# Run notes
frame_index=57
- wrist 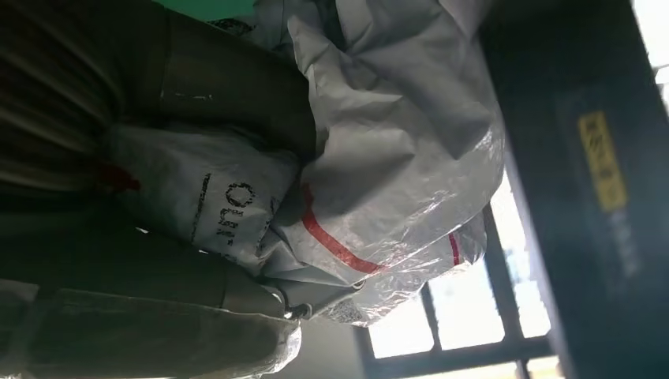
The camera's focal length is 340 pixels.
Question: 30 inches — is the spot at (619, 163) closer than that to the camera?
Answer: yes

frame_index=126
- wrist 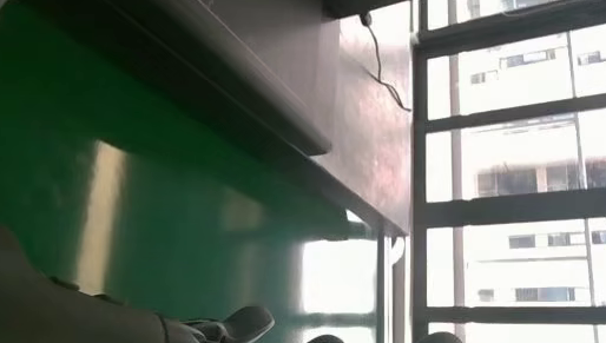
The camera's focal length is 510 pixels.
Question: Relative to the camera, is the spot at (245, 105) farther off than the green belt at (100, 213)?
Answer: yes

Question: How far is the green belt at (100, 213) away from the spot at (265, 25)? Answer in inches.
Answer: 7.4

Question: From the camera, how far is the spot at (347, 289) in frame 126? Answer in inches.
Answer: 26.4

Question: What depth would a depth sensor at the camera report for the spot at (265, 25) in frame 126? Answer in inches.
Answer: 15.9

